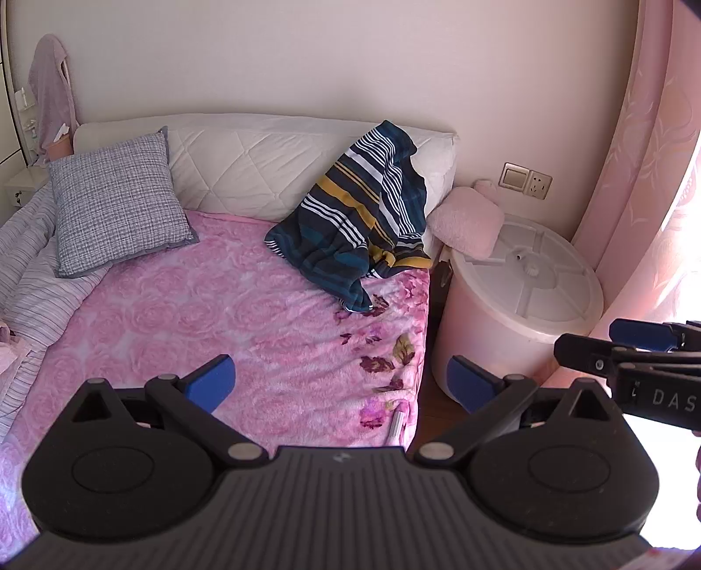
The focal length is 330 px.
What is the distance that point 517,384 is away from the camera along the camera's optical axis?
0.286 feet

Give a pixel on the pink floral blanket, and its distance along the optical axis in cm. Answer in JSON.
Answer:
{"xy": [227, 307], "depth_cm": 67.0}

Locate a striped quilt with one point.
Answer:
[30,280]

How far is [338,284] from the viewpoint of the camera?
0.680 metres

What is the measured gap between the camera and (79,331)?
0.588 m

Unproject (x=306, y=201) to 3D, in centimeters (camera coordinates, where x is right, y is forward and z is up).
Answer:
(-9.3, 76.5, 18.4)

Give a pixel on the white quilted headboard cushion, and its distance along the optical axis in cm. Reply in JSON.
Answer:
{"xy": [262, 162], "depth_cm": 81.7}

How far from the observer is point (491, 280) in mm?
726

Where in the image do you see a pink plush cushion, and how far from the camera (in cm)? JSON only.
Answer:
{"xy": [469, 223], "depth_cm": 75.3}

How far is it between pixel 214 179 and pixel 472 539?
97.2 centimetres

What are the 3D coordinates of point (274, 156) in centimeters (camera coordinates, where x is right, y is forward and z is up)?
(-18.4, 80.5, 31.9)

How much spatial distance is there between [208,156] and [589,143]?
107.9 cm

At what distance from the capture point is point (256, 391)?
53.4 cm

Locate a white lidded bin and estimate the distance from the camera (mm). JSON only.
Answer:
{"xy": [525, 280], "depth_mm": 737}

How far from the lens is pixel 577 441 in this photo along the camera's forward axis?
5.3 centimetres

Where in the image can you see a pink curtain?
(648, 175)

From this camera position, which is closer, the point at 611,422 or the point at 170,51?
the point at 611,422

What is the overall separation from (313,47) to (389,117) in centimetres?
28.8

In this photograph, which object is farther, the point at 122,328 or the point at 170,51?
the point at 170,51

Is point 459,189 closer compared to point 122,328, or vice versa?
point 122,328

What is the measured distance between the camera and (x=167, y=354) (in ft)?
1.885

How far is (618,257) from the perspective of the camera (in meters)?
0.617

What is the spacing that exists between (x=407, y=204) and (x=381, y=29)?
0.469 metres
